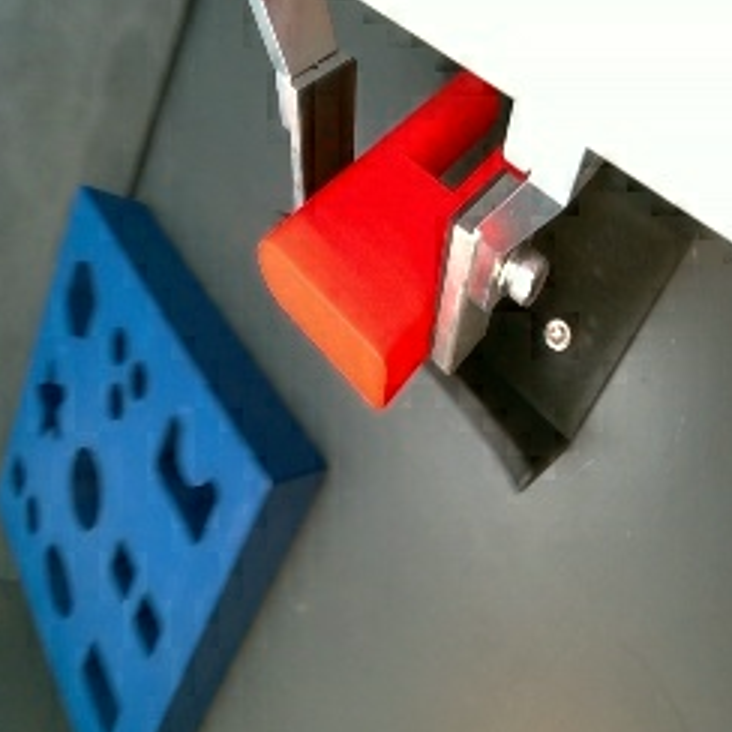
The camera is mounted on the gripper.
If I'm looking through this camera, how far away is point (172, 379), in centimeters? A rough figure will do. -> 26 centimeters
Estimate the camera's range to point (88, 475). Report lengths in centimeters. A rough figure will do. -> 33 centimeters
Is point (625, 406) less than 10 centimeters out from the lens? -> No
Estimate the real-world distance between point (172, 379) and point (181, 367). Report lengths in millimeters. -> 9 millimeters
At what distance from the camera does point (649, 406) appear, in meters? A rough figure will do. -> 0.19 meters
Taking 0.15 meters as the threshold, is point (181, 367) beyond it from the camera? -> Yes
